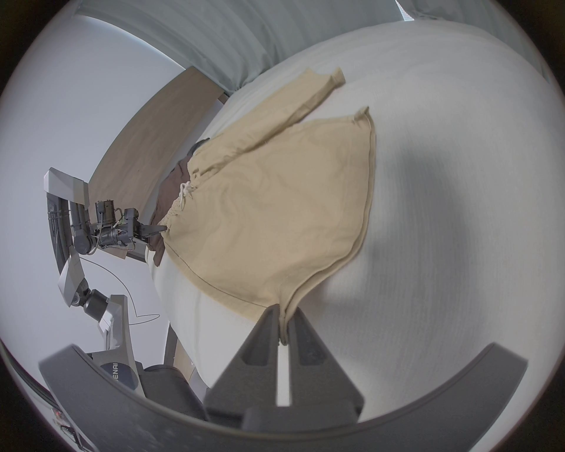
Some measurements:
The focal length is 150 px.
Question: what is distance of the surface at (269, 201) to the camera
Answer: 6.8 in

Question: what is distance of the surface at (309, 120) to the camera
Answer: 7.9 in

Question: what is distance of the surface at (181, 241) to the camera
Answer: 11.0 in

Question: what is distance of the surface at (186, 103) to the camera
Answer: 32.7 in

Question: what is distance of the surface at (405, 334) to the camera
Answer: 2.6 in

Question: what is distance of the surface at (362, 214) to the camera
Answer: 4.3 in

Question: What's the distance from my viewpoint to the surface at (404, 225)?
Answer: 3.5 in

